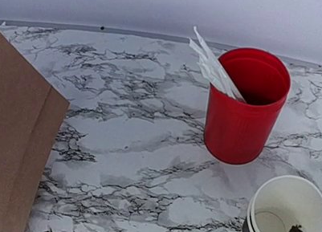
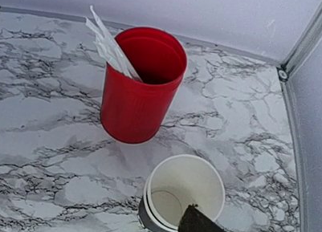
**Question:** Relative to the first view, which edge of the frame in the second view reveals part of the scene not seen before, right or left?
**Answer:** right

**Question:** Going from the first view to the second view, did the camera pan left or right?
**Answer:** right

